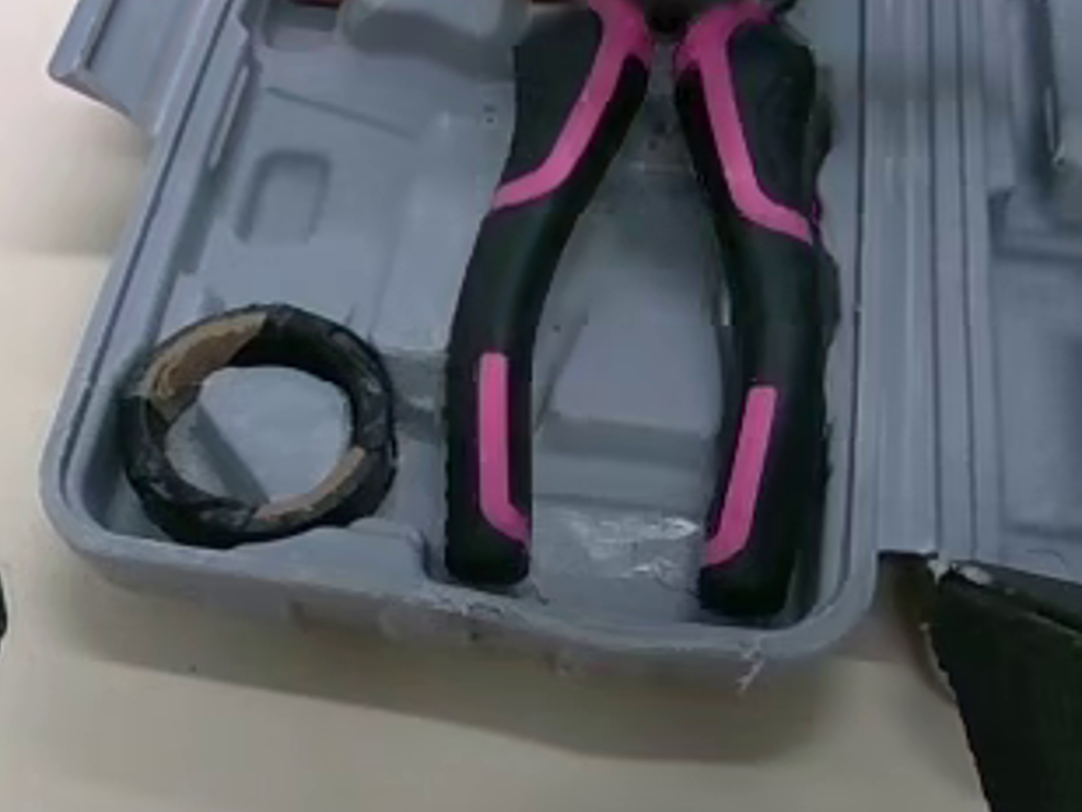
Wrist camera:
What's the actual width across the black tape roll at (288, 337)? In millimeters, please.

42 millimeters

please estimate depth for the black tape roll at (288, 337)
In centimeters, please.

22.2 centimeters

